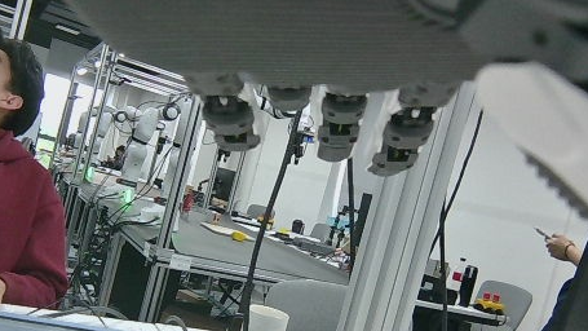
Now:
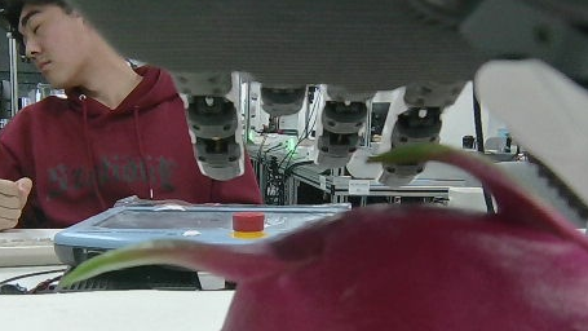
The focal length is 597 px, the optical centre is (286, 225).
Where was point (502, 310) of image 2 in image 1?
out of view
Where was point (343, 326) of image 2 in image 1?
out of view
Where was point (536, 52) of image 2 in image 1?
on the gripper
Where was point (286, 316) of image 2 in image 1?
out of view
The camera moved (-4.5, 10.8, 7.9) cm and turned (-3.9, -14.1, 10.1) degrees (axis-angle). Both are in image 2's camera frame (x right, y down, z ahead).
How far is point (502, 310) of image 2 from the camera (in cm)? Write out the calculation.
In image 1: out of view, so can't triangulate
Depth: about 10.8 cm
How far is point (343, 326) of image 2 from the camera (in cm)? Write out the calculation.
In image 1: out of view, so can't triangulate
Depth: about 11.9 cm
